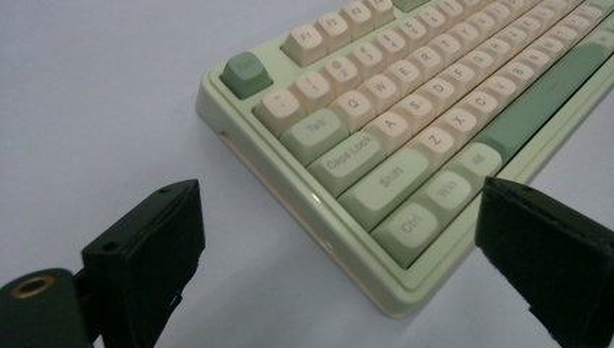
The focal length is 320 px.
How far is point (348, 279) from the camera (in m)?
0.13
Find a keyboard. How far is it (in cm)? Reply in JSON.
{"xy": [410, 97], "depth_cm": 15.3}
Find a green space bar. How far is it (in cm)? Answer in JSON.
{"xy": [517, 123], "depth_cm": 14.9}
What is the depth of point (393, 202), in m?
0.12
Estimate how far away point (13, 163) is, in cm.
15.8
